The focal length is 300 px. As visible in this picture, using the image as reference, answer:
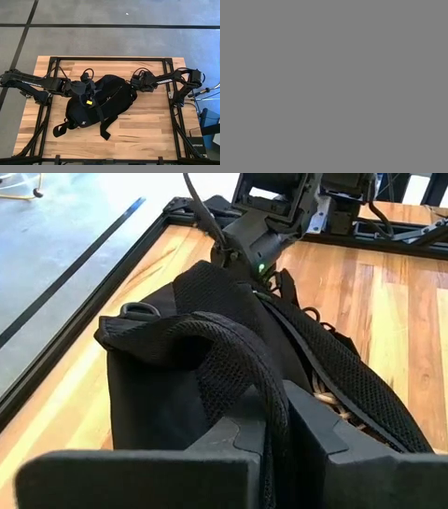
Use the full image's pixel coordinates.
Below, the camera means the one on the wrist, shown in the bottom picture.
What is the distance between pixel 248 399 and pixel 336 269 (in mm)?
528

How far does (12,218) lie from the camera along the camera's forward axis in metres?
2.38

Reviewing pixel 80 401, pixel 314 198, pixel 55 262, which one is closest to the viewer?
pixel 314 198

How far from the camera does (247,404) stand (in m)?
0.08

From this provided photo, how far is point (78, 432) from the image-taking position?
408 mm

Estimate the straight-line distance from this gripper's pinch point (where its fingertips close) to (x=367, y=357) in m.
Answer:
0.37

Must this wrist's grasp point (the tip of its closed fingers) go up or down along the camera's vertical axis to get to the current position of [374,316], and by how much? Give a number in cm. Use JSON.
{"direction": "up", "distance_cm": 6.0}

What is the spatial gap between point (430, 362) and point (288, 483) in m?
0.43

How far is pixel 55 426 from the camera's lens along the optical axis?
41.8 cm

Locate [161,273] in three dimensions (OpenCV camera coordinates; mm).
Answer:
(-122, -132, 601)

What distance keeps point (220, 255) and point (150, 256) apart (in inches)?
13.99

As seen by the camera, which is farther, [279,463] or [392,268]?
[392,268]

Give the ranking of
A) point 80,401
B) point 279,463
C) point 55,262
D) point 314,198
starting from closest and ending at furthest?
1. point 279,463
2. point 314,198
3. point 80,401
4. point 55,262

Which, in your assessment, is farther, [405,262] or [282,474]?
[405,262]

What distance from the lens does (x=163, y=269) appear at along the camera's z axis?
0.61 metres

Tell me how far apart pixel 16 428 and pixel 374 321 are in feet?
1.78

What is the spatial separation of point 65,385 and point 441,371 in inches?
21.19

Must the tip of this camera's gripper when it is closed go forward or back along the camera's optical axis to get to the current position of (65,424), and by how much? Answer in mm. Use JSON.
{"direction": "forward", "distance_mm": 310}

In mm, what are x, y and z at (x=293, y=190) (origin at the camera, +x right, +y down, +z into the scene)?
(74, -160, 316)

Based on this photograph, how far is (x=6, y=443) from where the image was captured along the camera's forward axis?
1.346 feet

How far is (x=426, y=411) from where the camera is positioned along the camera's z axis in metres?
0.37

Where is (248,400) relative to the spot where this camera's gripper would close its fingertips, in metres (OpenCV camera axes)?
(-0.011, -0.003, -0.023)

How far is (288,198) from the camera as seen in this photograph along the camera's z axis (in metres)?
0.33

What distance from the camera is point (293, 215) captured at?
31.7cm

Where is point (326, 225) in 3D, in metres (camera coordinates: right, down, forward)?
(0.203, -0.229, 0.586)

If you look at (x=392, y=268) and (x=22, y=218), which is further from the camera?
(x=22, y=218)

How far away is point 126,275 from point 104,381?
24.0 centimetres
